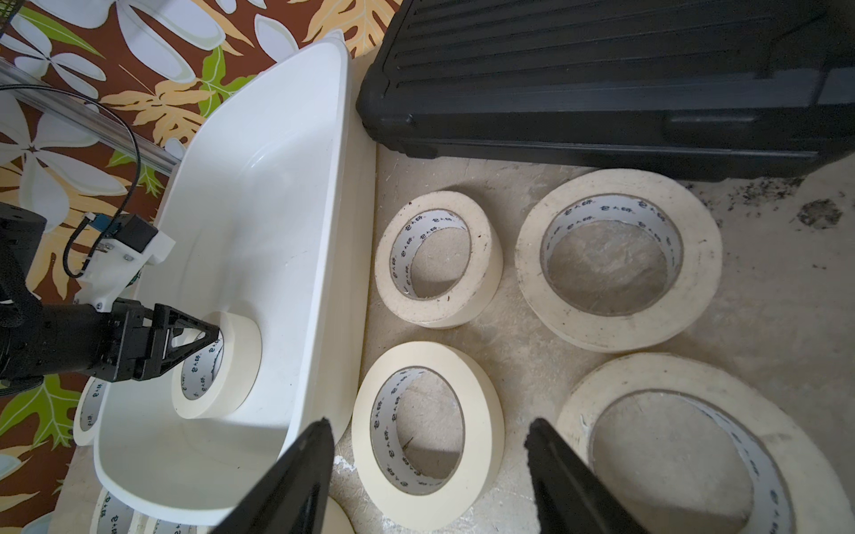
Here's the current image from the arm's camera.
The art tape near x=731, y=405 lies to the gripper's right.
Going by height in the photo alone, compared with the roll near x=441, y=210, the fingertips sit lower.
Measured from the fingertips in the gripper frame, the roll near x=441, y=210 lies 0.5 inches right, 0.3 inches up and 8.0 inches forward.
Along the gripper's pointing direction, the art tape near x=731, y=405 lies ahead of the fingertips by 1.8 inches.
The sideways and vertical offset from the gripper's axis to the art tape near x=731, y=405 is 6.1 inches right and 1.5 inches down.
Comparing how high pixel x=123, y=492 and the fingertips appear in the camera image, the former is lower.
